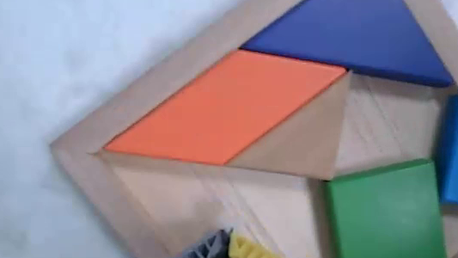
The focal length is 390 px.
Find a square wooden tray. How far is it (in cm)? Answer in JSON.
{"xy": [80, 152], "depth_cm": 12.6}
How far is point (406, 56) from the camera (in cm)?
13.3
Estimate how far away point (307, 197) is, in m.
0.14
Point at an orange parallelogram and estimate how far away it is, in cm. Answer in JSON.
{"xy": [226, 107], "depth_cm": 13.0}
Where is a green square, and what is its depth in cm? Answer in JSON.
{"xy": [384, 218], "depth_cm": 13.6}
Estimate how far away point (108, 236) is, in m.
0.13
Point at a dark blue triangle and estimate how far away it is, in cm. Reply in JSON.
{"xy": [354, 24], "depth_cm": 13.1}
